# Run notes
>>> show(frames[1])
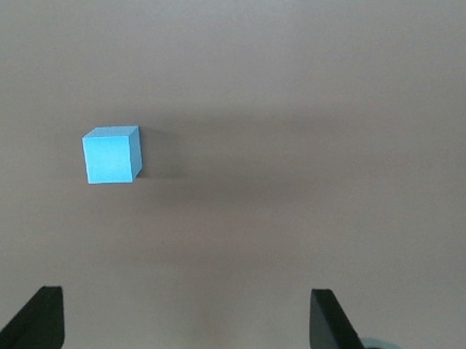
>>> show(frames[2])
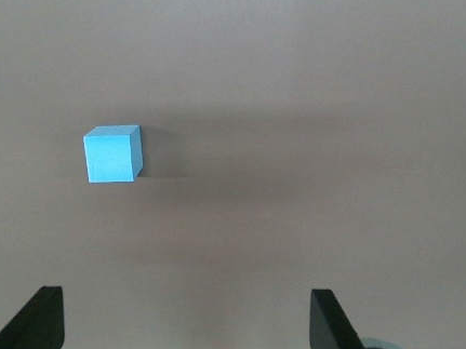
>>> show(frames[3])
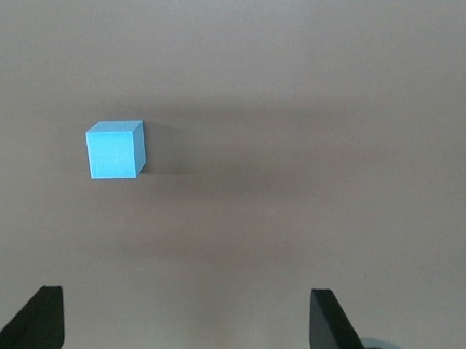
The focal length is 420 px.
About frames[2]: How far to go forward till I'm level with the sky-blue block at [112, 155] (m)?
0.367 m.
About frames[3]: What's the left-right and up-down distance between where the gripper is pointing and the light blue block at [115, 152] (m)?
Left by 0.115 m, then up by 0.013 m.
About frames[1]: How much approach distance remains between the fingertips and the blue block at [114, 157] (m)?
0.368 m.
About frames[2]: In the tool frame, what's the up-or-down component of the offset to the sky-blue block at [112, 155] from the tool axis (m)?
Up by 0.009 m.
